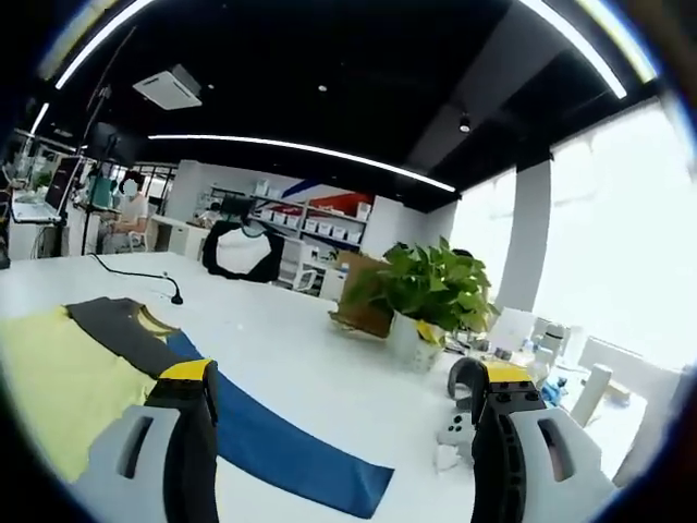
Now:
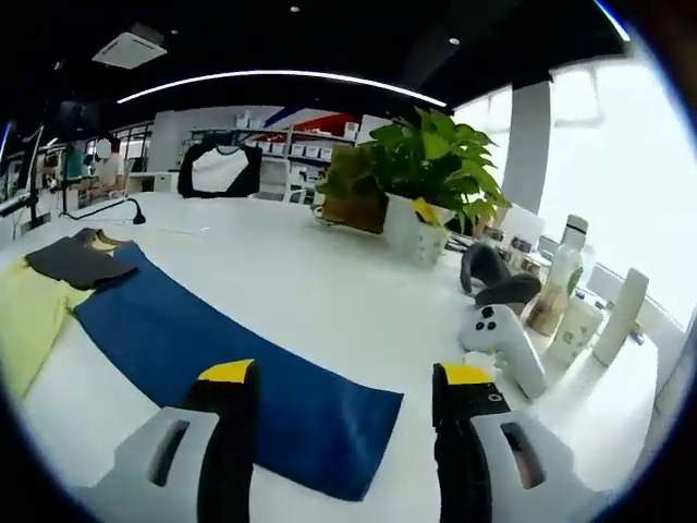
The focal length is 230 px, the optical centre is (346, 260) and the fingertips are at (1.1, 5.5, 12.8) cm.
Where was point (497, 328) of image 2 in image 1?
[461, 431]
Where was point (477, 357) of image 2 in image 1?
[446, 449]
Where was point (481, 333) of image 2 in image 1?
[451, 433]
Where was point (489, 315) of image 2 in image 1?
[458, 421]
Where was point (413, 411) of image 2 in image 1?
[399, 484]
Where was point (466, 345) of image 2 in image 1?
[440, 440]
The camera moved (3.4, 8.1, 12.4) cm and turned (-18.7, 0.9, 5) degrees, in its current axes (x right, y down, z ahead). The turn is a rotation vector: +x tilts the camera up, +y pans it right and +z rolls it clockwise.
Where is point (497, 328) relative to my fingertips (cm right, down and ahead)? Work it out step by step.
Match in image 1: (461, 431)
Lens distortion: too large to triangulate
Depth by eye ≈ 19.3 cm
Right of the camera ≈ 15.6 cm
Down from the camera ≈ 7.0 cm
From the fingertips = (right, down, depth) - fingertips = (15.6, 7.0, 19.3) - (1.1, 5.5, 12.8) = (14.5, 1.5, 6.5) cm
If I closed now, would that point be between the fingertips? no
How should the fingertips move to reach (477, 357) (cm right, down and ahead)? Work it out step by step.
Match in image 1: (446, 449)
Lens distortion: too large to triangulate
Depth by eye ≈ 18.2 cm
Right of the camera ≈ 12.7 cm
Down from the camera ≈ 9.5 cm
From the fingertips = (right, down, depth) - fingertips = (12.7, 9.5, 18.2) - (1.1, 5.5, 12.8) = (11.6, 4.0, 5.4) cm
If I closed now, would that point be between the fingertips? no
